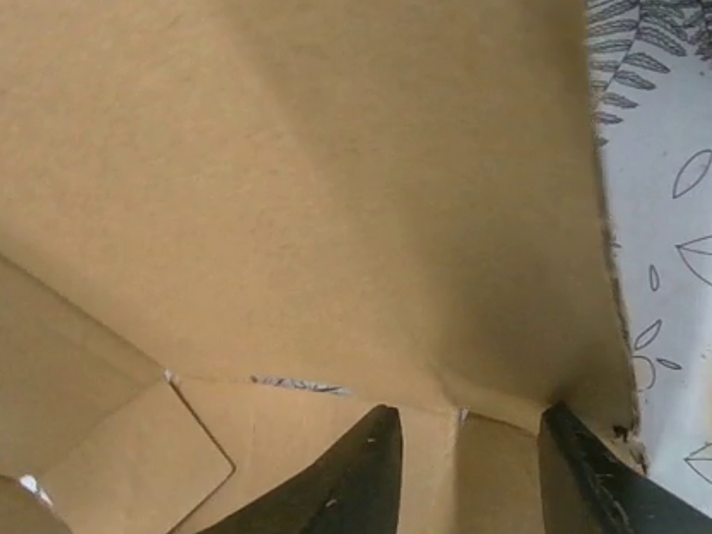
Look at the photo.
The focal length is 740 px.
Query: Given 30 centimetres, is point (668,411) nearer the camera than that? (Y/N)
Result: Y
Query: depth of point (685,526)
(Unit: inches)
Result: Roughly 3.0 inches
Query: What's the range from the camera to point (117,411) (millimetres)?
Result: Roughly 212 millimetres
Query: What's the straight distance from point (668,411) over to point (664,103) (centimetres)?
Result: Roughly 7.0 centimetres
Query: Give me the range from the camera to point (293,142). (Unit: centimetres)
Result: Roughly 10.7 centimetres
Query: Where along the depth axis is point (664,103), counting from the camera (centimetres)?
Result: Roughly 16.3 centimetres
